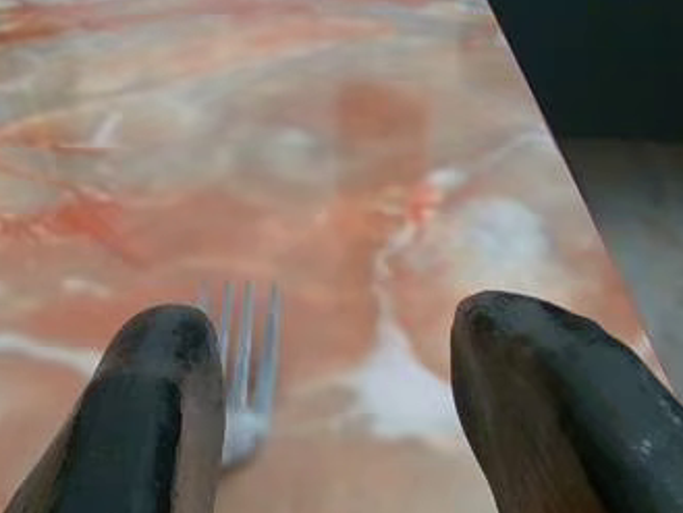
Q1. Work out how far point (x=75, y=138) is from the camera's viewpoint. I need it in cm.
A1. Estimated at 30.8 cm.

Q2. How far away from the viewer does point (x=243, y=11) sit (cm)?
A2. Maybe 42.7 cm.

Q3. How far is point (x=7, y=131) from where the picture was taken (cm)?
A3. Looks like 31.1 cm.

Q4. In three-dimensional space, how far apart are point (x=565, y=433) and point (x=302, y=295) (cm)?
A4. ~16.0 cm

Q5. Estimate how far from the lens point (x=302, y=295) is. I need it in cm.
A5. Maybe 23.0 cm.

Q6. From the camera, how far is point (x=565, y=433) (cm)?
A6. Maybe 7.2 cm.

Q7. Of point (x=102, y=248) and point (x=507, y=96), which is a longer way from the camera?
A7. I'd go with point (x=507, y=96).

